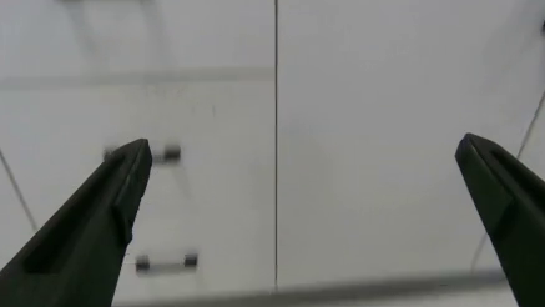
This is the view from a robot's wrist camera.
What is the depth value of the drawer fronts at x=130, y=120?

54.5 cm, roughly.

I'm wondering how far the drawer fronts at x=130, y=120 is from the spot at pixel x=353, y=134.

It's about 30.7 cm.

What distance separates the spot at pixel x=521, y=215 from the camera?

Estimated at 10.0 cm.

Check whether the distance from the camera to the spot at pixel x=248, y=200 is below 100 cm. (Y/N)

Y

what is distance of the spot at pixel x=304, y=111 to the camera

Estimated at 56.1 cm.

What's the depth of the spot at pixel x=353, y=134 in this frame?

Depth: 58.8 cm.

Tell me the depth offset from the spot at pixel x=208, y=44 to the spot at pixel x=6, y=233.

About 12.5 cm further away.

